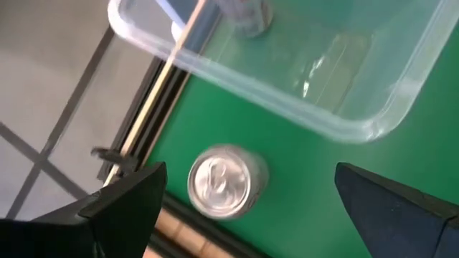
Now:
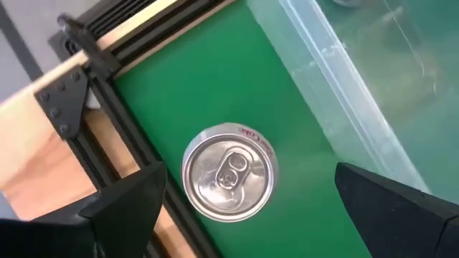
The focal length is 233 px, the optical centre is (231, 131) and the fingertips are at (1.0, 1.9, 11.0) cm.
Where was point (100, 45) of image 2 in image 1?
[122, 154]
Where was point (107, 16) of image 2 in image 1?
[122, 134]
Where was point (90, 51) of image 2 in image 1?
[118, 161]
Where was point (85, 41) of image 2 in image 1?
[114, 157]
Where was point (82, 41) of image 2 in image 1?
[112, 158]
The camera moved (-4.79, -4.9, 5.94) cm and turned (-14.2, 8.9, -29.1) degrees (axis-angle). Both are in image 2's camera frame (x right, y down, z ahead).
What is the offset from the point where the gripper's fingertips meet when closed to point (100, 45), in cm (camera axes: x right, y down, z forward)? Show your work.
Match in image 1: (122, 154)
Lens distortion: small
Corrected for the turn = (122, 154) rotated by (14.2, -8.9, 29.1) degrees = (89, 24)
Parallax in y = 24 − 45 = -21 px
Pixels from centre = 24 − 131 = -107 px
Depth = (focal length × move down − pixels from centre × move ahead) / parallax = (233 × (-4.9) − (-107) × 5.94) / (-21) = (-1141.7 − (-635.58)) / (-21) = -506.12 / (-21) = 24.1 cm
Right of the camera ≈ -13.8 cm
Down from the camera ≈ -8.9 cm
Offset = (right, down, depth) − fingertips = (-13.8, -8.9, 24.1) − (1.0, 1.9, 11.0) = (-14.8, -10.8, 13.1) cm
If I closed now, would that point be between the fingertips? no
